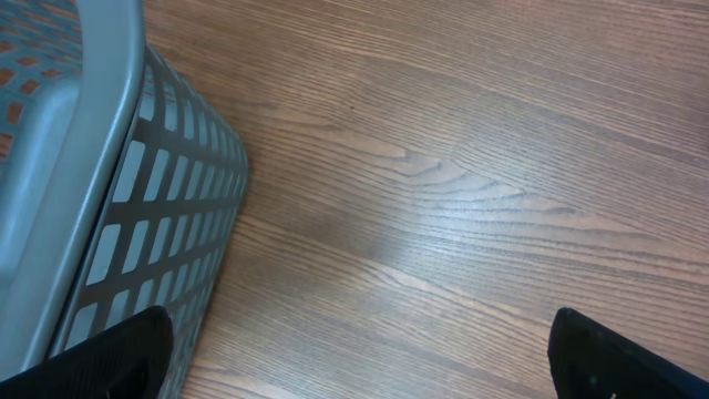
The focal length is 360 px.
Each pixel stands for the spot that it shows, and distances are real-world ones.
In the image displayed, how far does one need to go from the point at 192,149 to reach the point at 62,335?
112mm

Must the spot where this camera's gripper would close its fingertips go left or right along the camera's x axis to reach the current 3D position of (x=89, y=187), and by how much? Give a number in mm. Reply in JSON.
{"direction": "left", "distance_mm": 97}

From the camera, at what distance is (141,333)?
0.082 metres

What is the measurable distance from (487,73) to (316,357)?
0.355 metres

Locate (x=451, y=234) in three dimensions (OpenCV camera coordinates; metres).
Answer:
(0.100, 0.035, 0.381)

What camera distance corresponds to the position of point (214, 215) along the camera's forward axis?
28.9 cm

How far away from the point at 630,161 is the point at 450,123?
0.637 ft

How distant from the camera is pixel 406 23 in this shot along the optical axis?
38.9 centimetres

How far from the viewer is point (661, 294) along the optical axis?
371 mm

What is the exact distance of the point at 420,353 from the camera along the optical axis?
1.245 ft

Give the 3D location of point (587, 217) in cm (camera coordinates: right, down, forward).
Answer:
(24.4, 1.8, 37.6)

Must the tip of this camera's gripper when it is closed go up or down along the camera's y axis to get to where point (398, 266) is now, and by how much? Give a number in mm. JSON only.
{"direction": "down", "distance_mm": 36}

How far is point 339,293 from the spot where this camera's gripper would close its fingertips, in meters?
0.297

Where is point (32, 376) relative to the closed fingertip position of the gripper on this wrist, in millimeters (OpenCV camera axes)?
(-53, -4, -35)

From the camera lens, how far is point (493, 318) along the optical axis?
377 millimetres

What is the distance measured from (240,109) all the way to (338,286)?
0.722 ft

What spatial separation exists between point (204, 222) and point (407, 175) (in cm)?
20.8

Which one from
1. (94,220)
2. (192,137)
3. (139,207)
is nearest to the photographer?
(94,220)

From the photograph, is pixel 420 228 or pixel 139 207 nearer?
pixel 139 207

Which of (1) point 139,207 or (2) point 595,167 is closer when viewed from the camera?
(1) point 139,207

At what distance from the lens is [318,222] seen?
0.387 m

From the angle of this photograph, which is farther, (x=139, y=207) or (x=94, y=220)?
(x=139, y=207)

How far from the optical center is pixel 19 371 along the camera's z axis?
12.7cm

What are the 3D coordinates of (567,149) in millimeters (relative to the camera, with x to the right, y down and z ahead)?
(224, -55, 379)

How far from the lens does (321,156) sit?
1.276 feet

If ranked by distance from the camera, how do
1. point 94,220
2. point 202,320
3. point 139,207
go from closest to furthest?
point 94,220, point 139,207, point 202,320

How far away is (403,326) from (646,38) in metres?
0.400
